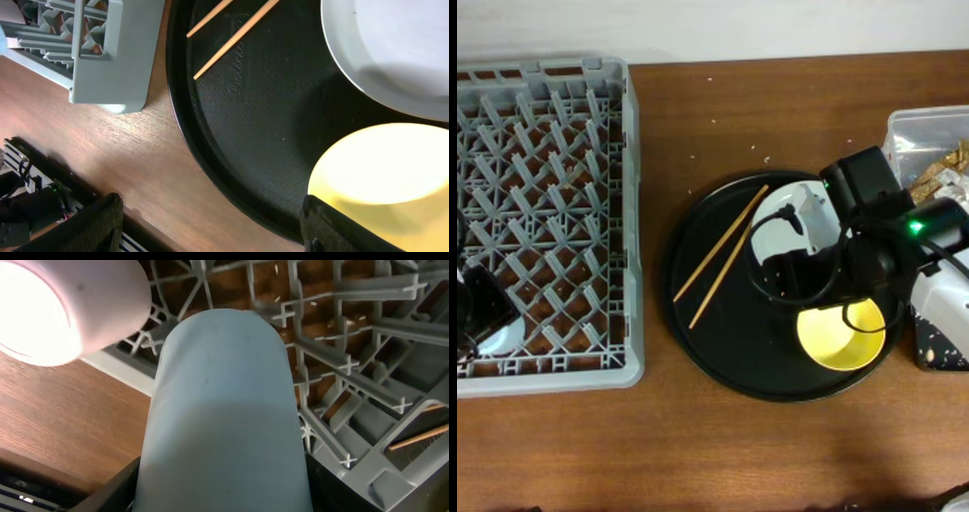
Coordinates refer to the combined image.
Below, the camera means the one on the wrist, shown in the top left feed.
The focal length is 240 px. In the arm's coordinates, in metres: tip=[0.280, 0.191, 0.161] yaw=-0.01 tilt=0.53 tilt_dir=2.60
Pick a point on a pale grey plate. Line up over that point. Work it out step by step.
Pale grey plate: at (397, 46)
Spot straight below the gripper: (285, 127)
Error right in the picture ≈ 0.084 m
Error up in the picture ≈ 0.076 m
Picture right, in the arm's axes = (cos(yaw), sin(yaw)) = (cos(-0.01), sin(-0.01)) = (1.000, -0.010)
Picture up, in the arm's axes = (-sin(yaw), cos(yaw)) = (0.010, 1.000)
Move = error right · picture right + error up · picture up = 0.084 · (1.000, -0.010) + 0.076 · (0.010, 1.000) = (0.085, 0.075) m
Target = tip + move = (0.280, 0.191) + (0.085, 0.075) = (0.365, 0.266) m
Distance to move = √(0.085² + 0.075²) = 0.113 m
Lined up before moving (within 0.02 m)? 0.113 ≥ 0.02, so no
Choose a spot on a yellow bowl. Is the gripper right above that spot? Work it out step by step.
Yellow bowl: at (390, 179)
Spot straight below the gripper: (285, 127)
Error right in the picture ≈ 0.090 m
Error up in the picture ≈ -0.035 m
Picture right, in the arm's axes = (cos(yaw), sin(yaw)) = (cos(-0.01), sin(-0.01)) = (1.000, -0.010)
Picture up, in the arm's axes = (-sin(yaw), cos(yaw)) = (0.010, 1.000)
Move = error right · picture right + error up · picture up = 0.090 · (1.000, -0.010) + (-0.035) · (0.010, 1.000) = (0.090, -0.036) m
Target = tip + move = (0.280, 0.191) + (0.090, -0.036) = (0.370, 0.155) m
Distance to move = √(0.090² + (-0.036)²) = 0.097 m
Lined up (within 0.02 m)? 0.097 ≥ 0.02, so no
